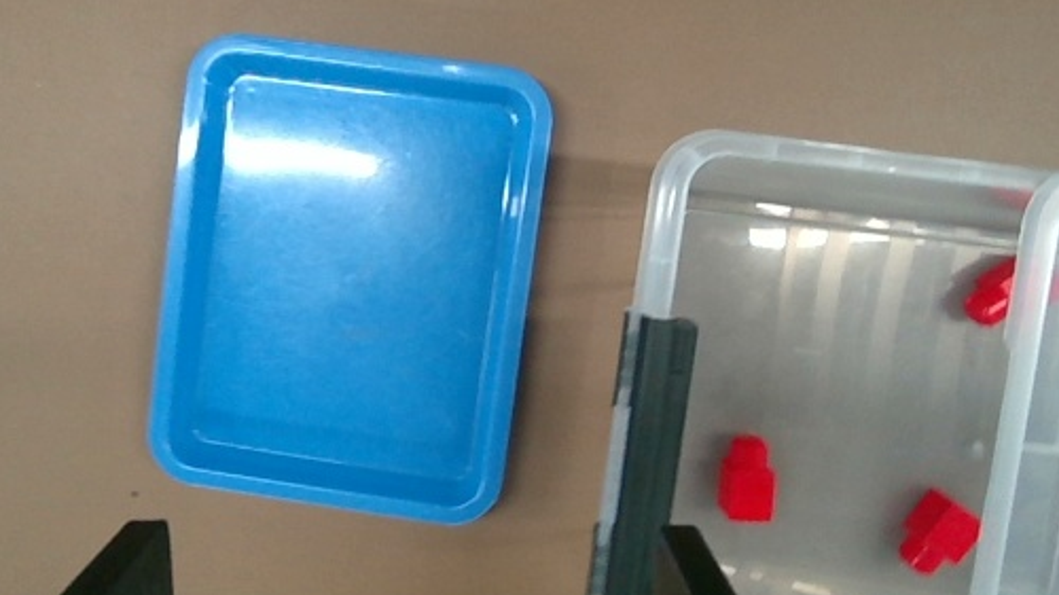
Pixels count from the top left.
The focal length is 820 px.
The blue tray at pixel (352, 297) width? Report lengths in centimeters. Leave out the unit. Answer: 26.7
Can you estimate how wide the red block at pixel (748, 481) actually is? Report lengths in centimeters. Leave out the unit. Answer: 3.9
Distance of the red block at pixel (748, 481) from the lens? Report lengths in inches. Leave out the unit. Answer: 22.7
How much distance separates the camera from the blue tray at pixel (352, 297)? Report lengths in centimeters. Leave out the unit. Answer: 62.0
